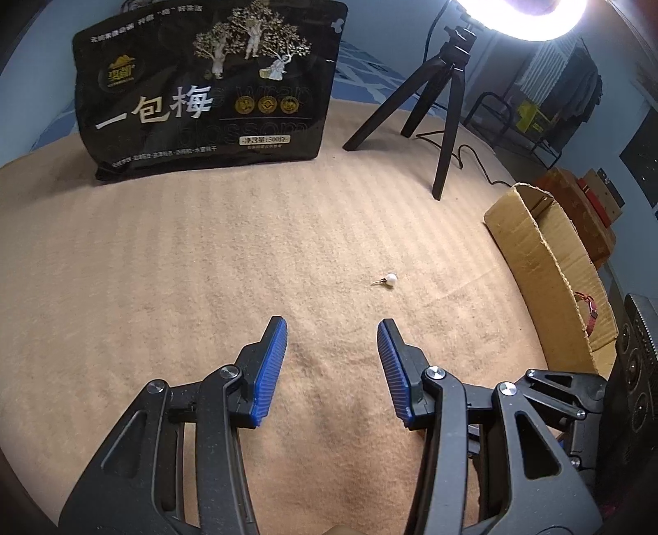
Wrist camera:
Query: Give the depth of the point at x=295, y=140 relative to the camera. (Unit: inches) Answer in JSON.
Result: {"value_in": 8.7}
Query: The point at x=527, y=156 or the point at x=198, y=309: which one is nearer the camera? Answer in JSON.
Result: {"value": "point at x=198, y=309"}
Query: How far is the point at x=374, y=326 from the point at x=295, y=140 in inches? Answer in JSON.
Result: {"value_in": 7.0}
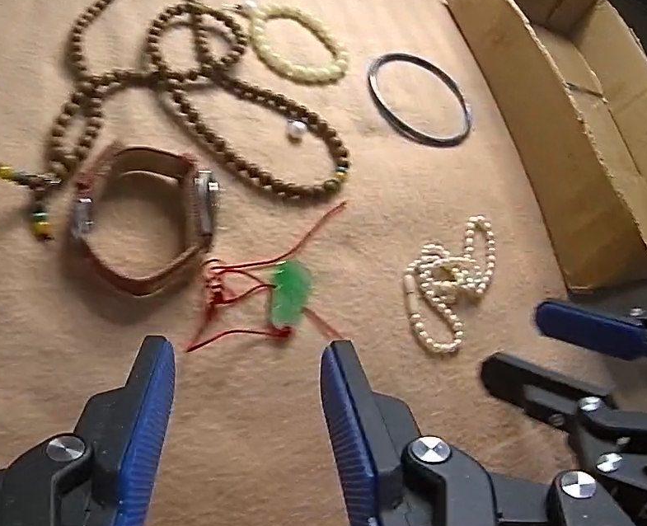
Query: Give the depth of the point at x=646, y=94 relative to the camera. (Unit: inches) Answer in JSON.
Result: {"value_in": 14.2}
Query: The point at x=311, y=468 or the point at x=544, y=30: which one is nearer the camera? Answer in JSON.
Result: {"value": "point at x=311, y=468"}
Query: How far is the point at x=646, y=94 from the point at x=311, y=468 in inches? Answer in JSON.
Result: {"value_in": 15.8}
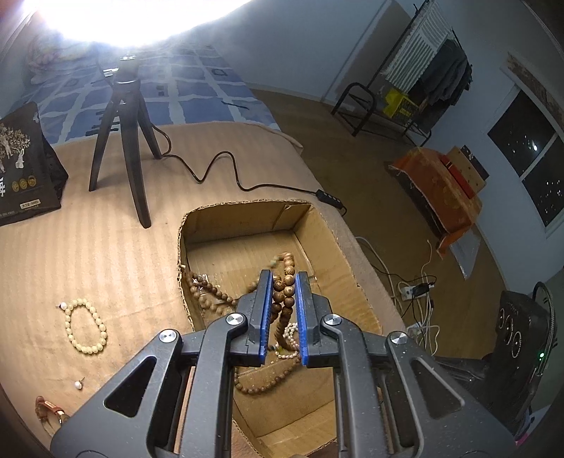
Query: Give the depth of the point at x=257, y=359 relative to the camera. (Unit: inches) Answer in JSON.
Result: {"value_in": 2.5}
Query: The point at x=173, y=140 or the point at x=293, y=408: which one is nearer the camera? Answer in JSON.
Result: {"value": "point at x=293, y=408"}
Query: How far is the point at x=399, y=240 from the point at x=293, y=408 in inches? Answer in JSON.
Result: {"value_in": 40.8}
